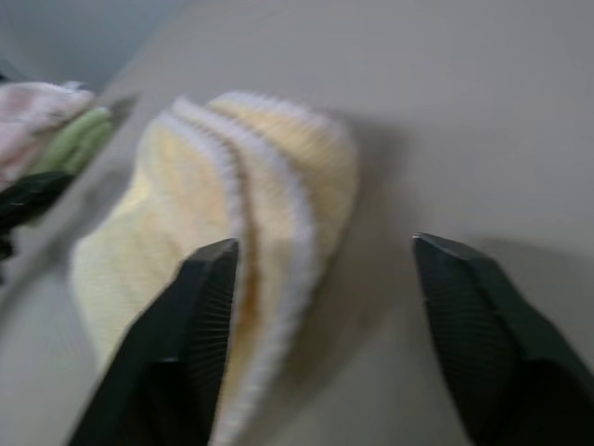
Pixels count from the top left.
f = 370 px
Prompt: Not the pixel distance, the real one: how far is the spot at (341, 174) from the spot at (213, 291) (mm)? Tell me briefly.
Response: The 3D distance between the spot at (341, 174) and the spot at (213, 291) comes to 75 millimetres.

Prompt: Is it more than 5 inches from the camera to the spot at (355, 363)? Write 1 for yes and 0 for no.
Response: 0

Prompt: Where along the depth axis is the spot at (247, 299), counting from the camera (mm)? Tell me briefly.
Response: From the viewpoint of this photo, the spot at (247, 299) is 117 millimetres away.

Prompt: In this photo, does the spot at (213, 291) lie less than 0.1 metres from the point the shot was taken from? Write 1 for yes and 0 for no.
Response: 1

